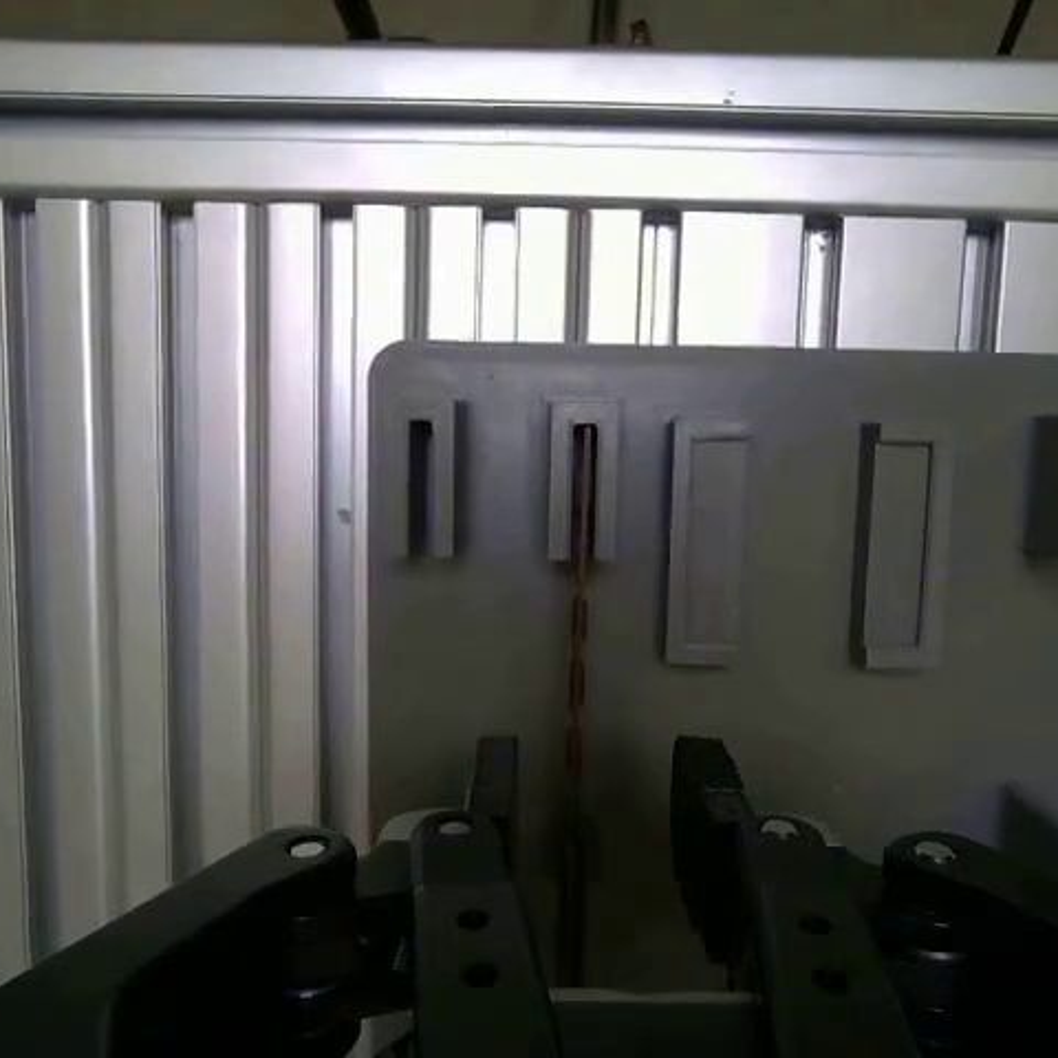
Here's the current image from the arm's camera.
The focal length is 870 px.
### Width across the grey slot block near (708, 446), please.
17 millimeters

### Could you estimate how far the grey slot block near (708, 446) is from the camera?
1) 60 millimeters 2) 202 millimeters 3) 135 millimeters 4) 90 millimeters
2) 202 millimeters

